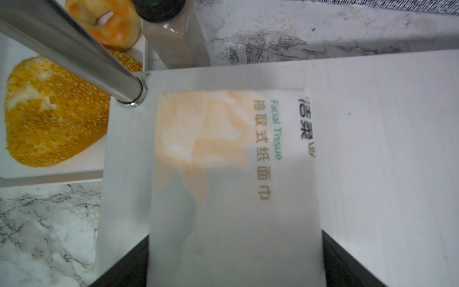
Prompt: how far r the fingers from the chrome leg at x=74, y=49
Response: 138 mm

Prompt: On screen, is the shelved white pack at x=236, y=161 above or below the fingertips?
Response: above

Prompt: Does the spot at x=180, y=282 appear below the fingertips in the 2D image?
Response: yes

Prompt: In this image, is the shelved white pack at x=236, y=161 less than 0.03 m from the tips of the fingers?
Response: no

